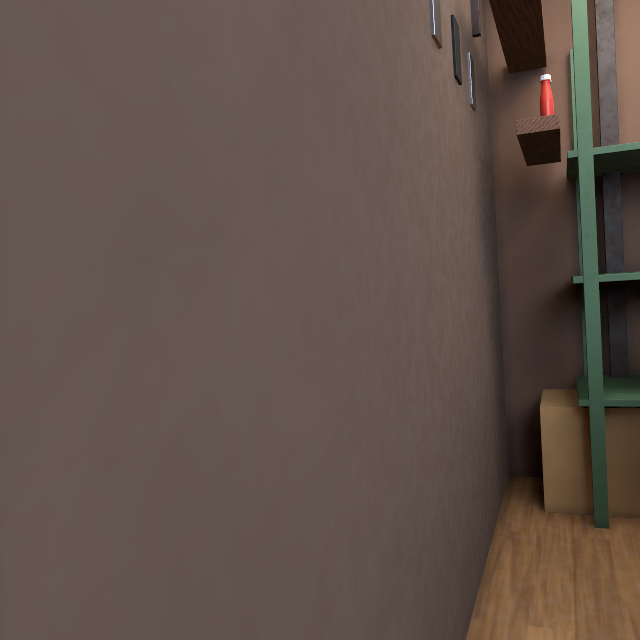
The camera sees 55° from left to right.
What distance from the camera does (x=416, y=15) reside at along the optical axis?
136.6cm

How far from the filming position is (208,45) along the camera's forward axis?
53.5 centimetres

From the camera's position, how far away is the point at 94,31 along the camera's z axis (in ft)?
1.320

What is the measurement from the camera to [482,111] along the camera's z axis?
251.7 centimetres

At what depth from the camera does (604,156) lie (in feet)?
7.275

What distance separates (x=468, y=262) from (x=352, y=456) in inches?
49.26

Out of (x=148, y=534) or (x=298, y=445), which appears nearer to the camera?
(x=148, y=534)

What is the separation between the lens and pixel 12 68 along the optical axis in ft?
1.116

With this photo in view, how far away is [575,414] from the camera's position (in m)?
2.371

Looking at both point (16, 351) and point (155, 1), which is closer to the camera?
point (16, 351)

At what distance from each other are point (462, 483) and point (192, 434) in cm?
132.7

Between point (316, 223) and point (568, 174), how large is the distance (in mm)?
2157

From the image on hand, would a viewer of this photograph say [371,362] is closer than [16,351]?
No

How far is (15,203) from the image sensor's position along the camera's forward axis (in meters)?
0.338

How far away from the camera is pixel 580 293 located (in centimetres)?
270.7

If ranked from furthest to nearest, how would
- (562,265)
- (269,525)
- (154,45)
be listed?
(562,265)
(269,525)
(154,45)

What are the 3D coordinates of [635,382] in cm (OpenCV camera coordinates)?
(128.9, 25.5, 251.0)

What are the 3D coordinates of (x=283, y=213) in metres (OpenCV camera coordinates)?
(-0.040, -0.115, 0.665)

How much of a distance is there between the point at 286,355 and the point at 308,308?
84 millimetres

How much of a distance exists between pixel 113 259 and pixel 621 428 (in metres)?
2.335

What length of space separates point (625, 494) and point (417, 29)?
6.146 feet

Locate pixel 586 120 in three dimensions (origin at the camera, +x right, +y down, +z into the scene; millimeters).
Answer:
(941, -704, 2169)

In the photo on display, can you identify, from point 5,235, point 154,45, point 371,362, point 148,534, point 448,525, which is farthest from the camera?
point 448,525
